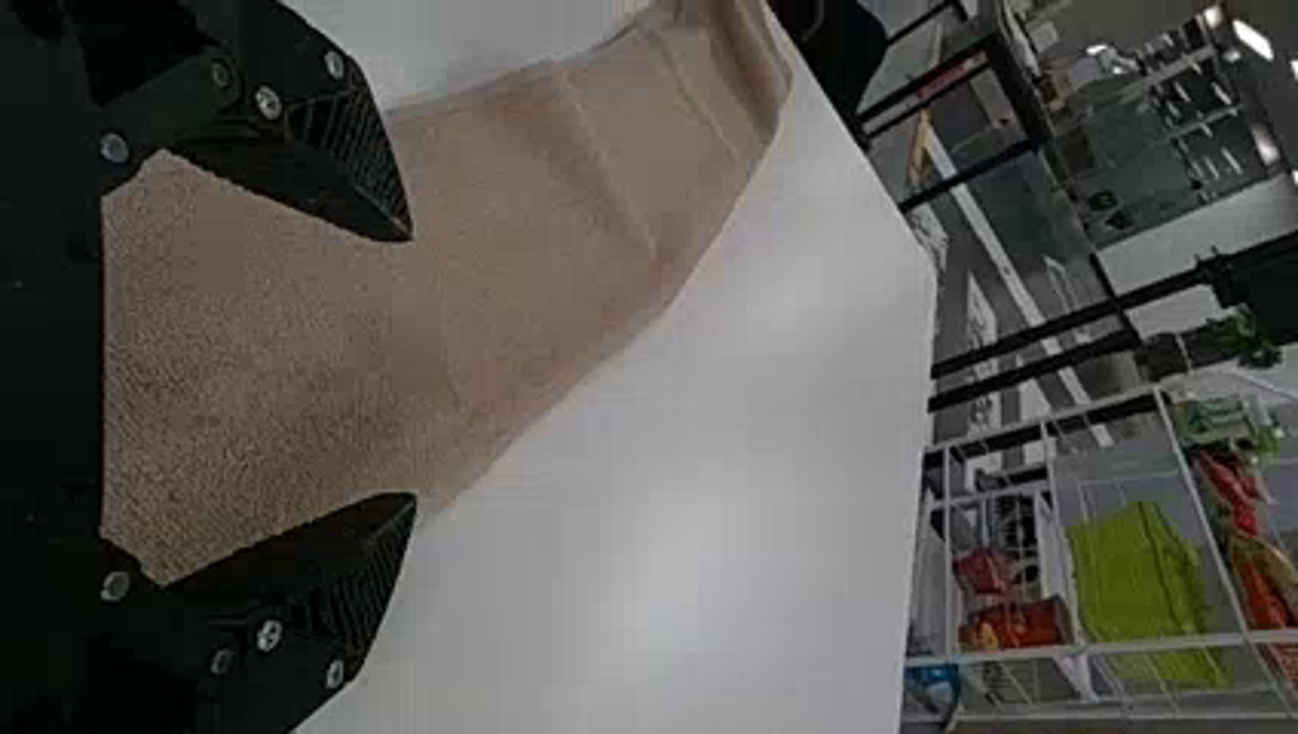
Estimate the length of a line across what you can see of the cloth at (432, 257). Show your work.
True span ≈ 18.5 cm
Endpoints: (390, 121), (495, 457)
Span in the image = √((495 − 390)² + (457 − 121)²) = 352 px
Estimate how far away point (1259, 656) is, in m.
1.197
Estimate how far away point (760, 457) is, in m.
0.491
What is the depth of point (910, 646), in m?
1.753
